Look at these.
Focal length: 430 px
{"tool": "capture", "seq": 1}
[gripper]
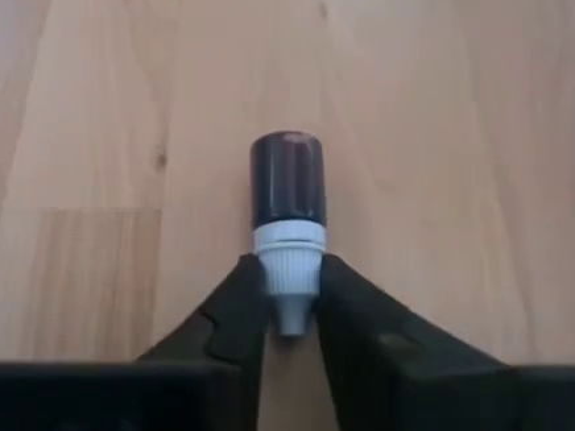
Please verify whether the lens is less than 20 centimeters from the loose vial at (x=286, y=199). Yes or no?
Yes
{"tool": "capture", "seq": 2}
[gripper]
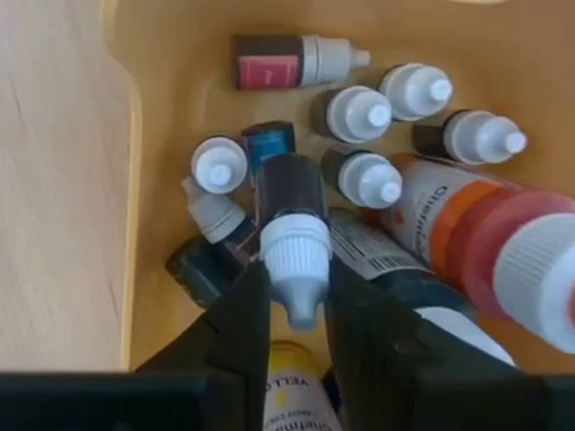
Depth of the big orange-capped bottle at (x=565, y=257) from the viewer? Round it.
10 centimeters
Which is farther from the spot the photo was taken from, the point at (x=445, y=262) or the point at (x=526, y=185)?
The point at (x=526, y=185)
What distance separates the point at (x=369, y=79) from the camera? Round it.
16 centimeters
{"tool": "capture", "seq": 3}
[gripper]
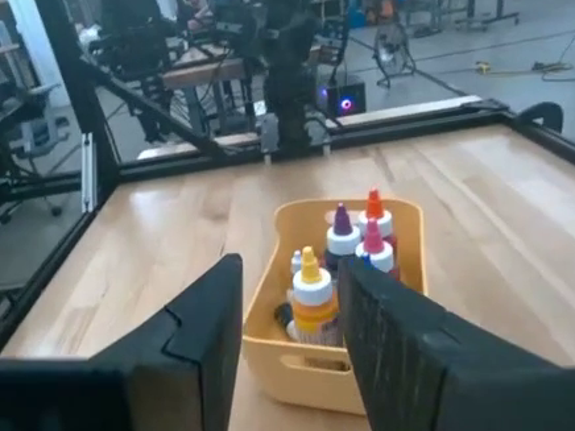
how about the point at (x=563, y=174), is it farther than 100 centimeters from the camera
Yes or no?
No
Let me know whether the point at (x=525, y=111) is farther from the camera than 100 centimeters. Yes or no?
No
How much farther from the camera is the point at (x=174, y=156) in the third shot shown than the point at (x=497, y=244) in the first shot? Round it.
72 centimeters
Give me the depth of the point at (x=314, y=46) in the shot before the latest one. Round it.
14 centimeters
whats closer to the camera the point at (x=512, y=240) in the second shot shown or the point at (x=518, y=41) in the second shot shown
The point at (x=512, y=240) in the second shot shown
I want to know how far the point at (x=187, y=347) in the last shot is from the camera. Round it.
6 centimeters
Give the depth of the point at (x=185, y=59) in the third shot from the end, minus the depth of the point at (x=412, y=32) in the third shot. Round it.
-437 centimeters
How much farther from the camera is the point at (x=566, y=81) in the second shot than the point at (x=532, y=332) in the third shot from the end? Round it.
3 centimeters
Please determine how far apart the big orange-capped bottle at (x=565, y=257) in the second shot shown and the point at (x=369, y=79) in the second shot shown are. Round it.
9 centimeters
